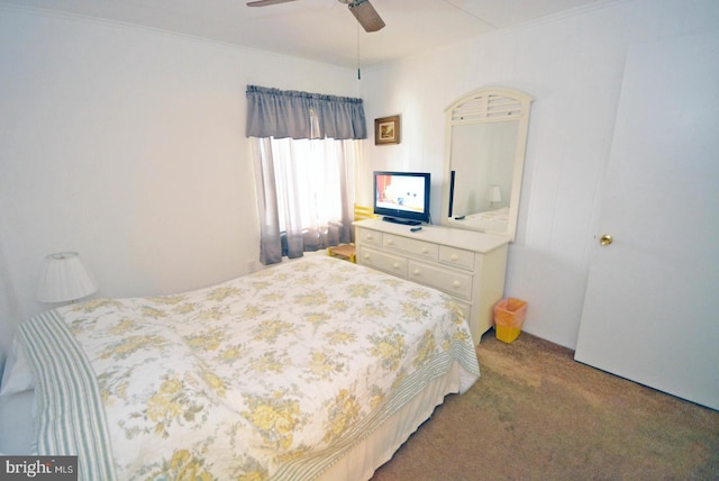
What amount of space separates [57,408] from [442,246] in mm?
2271

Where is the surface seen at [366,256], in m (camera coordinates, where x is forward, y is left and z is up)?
(3.18, -0.07, -0.17)

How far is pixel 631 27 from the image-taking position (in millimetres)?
1878

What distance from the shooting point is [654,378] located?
1978 mm

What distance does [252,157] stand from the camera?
2.86 m

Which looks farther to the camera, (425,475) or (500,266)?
(500,266)

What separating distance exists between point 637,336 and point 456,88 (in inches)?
90.3

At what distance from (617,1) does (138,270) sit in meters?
3.71

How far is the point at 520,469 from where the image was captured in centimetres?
151

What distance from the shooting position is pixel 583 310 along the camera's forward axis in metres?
2.20

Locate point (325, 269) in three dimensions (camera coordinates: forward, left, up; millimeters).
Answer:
(2256, 248, -207)

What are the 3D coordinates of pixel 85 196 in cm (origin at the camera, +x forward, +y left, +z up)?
(215, 189, 31)

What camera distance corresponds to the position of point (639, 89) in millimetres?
1820

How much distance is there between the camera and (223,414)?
0.97 meters

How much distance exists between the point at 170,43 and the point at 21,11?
0.76m

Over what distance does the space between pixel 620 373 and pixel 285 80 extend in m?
3.55

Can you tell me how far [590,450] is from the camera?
1.59 meters

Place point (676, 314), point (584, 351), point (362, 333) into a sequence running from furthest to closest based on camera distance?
1. point (584, 351)
2. point (676, 314)
3. point (362, 333)

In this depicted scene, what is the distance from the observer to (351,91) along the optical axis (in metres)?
3.48

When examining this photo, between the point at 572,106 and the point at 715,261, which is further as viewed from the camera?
the point at 572,106

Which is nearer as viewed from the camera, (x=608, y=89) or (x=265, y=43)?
(x=608, y=89)

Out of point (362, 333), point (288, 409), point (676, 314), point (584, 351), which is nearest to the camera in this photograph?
point (288, 409)

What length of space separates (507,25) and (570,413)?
8.66 ft
